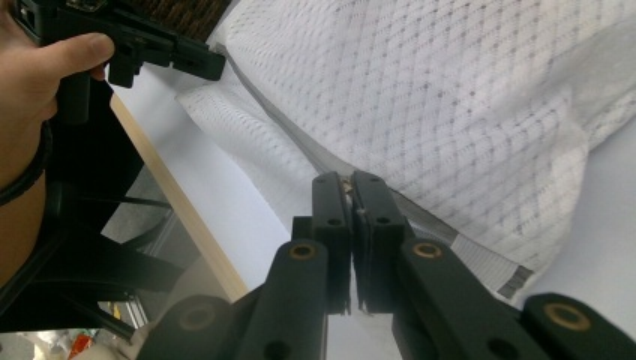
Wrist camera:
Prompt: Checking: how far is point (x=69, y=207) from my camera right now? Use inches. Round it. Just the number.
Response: 16

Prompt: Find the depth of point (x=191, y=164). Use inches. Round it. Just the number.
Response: 12

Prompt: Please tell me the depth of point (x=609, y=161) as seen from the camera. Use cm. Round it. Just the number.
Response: 13

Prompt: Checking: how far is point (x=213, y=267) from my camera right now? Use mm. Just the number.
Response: 257

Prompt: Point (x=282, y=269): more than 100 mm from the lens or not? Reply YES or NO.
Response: NO.

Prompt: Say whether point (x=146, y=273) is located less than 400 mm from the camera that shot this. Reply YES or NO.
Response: NO.

